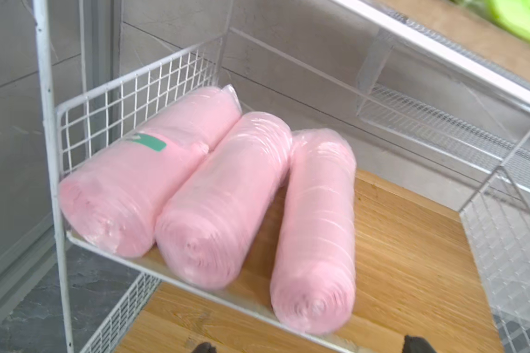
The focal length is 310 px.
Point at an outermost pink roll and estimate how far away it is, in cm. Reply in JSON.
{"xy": [114, 193], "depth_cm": 15.3}
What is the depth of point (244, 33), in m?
0.43
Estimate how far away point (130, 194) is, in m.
0.16
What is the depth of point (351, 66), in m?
0.44
